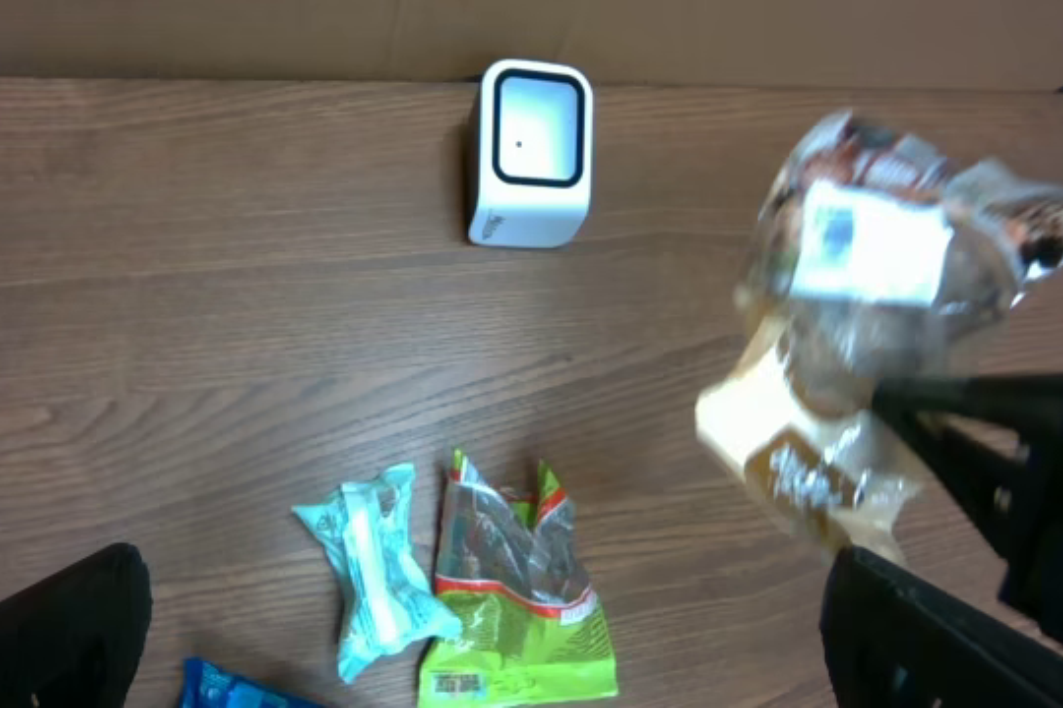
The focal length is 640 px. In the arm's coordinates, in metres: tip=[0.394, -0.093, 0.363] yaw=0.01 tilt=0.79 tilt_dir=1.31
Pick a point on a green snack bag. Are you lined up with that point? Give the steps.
Green snack bag: at (528, 655)
Where the gripper would land, going straight down: (338, 555)
Offset right in the image ≈ 0.129 m
Offset up in the image ≈ -0.064 m
Image right, in the arm's axes = (cos(yaw), sin(yaw)) = (cos(0.01), sin(0.01)) = (1.000, 0.010)
Image up, in the arm's axes = (-sin(yaw), cos(yaw)) = (-0.010, 1.000)
Move = offset right × image right + offset up × image up = 0.129 × (1.000, 0.010) + (-0.064) × (-0.010, 1.000) = (0.130, -0.063) m
New position = tip + move = (0.394, -0.093) + (0.130, -0.063) = (0.524, -0.156) m
Length of the move = √(0.130² + (-0.063)²) = 0.144 m
Lined up (within 0.02 m)? 0.144 ≥ 0.02, so no
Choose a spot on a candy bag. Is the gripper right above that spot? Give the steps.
Candy bag: at (398, 616)
Where the gripper would land, going straight down: (338, 555)
Offset right in the image ≈ 0.040 m
Offset up in the image ≈ -0.036 m
Image right, in the arm's axes = (cos(yaw), sin(yaw)) = (cos(0.01), sin(0.01)) = (1.000, 0.010)
Image up, in the arm's axes = (-sin(yaw), cos(yaw)) = (-0.010, 1.000)
Move = offset right × image right + offset up × image up = 0.040 × (1.000, 0.010) + (-0.036) × (-0.010, 1.000) = (0.040, -0.036) m
New position = tip + move = (0.394, -0.093) + (0.040, -0.036) = (0.434, -0.129) m
Length of the move = √(0.040² + (-0.036)²) = 0.054 m
Lined up (within 0.02 m)? 0.054 ≥ 0.02, so no
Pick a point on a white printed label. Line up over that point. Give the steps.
White printed label: at (875, 236)
Where the gripper would land, going straight down: (338, 555)
Offset right in the image ≈ 0.192 m
Offset up in the image ≈ 0.127 m
Image right, in the arm's axes = (cos(yaw), sin(yaw)) = (cos(0.01), sin(0.01)) = (1.000, 0.010)
Image up, in the arm's axes = (-sin(yaw), cos(yaw)) = (-0.010, 1.000)
Move = offset right × image right + offset up × image up = 0.192 × (1.000, 0.010) + 0.127 × (-0.010, 1.000) = (0.191, 0.129) m
New position = tip + move = (0.394, -0.093) + (0.191, 0.129) = (0.585, 0.036) m
Length of the move = √(0.191² + 0.129²) = 0.230 m
Lined up to begin with (within 0.02 m)? 0.230 ≥ 0.02, so no
